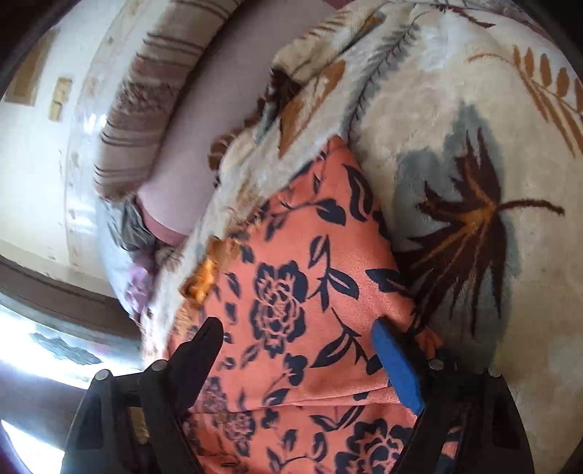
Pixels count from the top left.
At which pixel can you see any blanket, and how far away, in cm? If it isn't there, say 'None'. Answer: (455, 109), 9.1 cm
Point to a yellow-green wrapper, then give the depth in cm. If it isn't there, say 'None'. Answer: None
